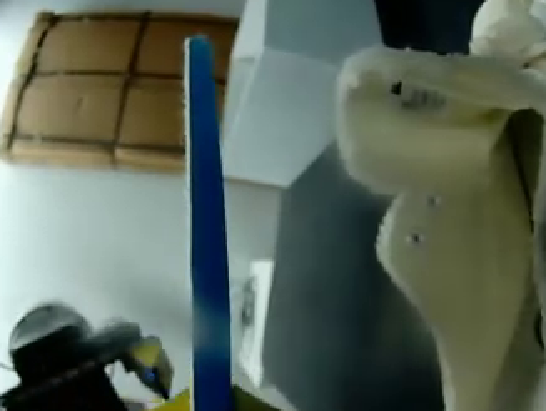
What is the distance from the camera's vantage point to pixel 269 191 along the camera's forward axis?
5.226 ft

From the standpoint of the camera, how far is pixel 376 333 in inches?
12.19

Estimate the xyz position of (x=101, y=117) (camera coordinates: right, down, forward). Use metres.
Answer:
(-0.710, -0.399, 1.356)

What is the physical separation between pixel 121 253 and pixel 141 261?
0.10 metres

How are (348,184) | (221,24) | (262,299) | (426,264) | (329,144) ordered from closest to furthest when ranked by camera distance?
(426,264), (348,184), (329,144), (262,299), (221,24)

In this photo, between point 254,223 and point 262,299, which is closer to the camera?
point 262,299

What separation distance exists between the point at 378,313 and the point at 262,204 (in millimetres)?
1276

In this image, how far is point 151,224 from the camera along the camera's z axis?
1.44 meters

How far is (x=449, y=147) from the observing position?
0.14 metres

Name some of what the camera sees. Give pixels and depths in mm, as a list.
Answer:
- insole (207, 253): 86 mm

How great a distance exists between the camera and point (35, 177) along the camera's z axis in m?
1.36

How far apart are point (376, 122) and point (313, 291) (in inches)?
15.04

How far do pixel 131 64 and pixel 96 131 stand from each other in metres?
0.35

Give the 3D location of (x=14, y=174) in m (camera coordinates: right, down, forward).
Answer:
(-1.184, -0.195, 1.332)

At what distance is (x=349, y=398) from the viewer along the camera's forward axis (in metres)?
0.32

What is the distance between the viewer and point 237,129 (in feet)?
1.59

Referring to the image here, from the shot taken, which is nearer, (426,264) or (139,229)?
(426,264)

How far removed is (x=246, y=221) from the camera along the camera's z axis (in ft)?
5.09
